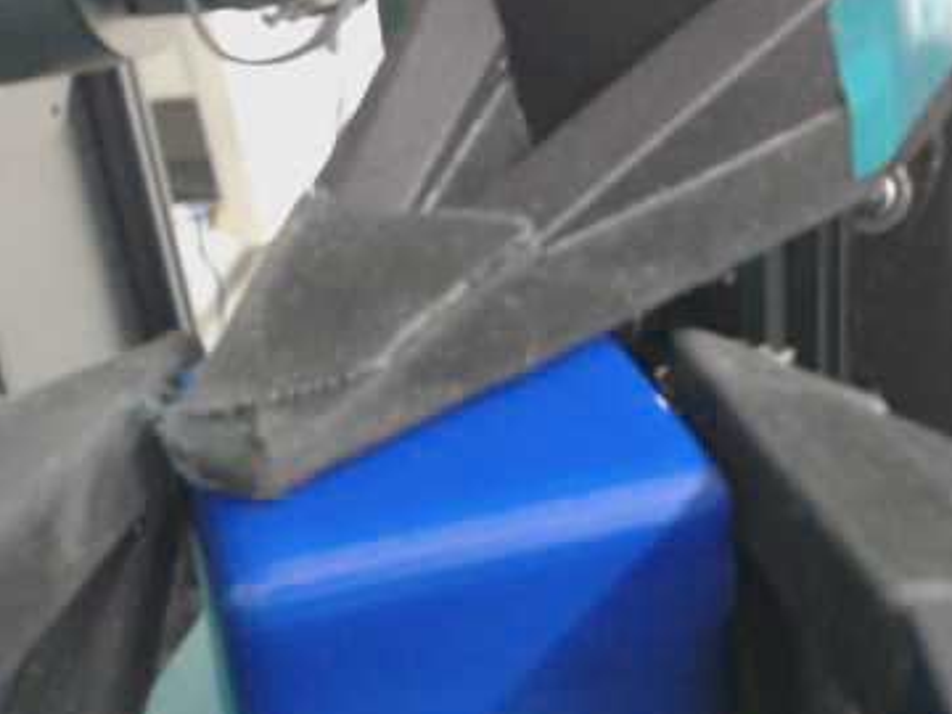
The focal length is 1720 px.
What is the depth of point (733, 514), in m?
0.130
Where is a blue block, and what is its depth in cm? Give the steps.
Pixel: (477, 625)
Edge pixels: (231, 685), (730, 591)
Size in the image = √((730 - 231)² + (685 - 591)²) = 508 px
True size ≈ 3.7 cm
Depth = focal length × true size / size in the image = 1720 × 3.7 / 508 = 12.5 cm
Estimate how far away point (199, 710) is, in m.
0.730
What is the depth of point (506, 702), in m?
0.125
